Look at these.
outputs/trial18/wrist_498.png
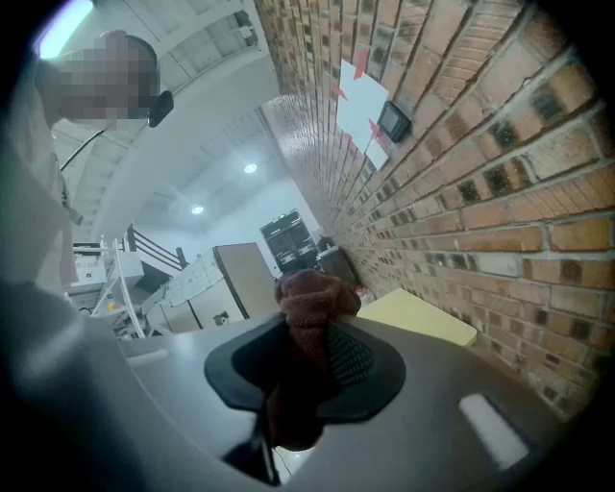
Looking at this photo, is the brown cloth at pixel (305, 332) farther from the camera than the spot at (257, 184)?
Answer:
No.
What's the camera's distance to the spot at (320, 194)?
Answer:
That's 1963 millimeters.
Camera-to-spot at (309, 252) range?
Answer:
Close to 5777 millimeters.
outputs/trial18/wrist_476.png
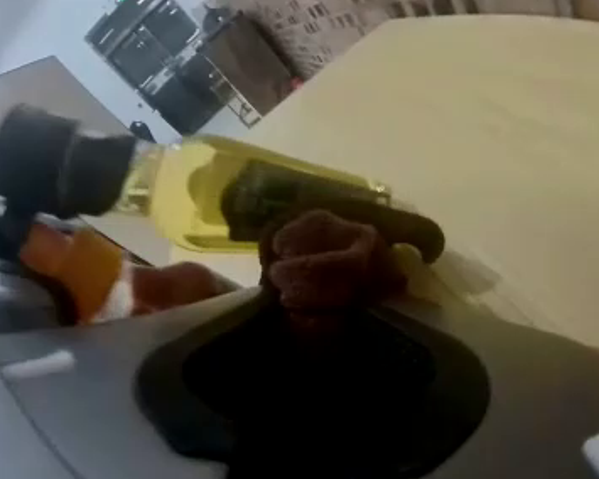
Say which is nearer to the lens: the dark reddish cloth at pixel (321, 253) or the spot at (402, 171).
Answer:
The dark reddish cloth at pixel (321, 253) is closer.
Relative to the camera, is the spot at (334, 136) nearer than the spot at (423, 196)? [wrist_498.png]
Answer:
No.
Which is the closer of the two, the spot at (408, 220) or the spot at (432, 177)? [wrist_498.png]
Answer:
I'd say the spot at (432, 177).
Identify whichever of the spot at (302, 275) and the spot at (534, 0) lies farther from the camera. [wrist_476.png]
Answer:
The spot at (534, 0).
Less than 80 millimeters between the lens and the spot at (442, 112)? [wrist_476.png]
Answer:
No.
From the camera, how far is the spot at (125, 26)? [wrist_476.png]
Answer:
Maybe 3130 millimeters.
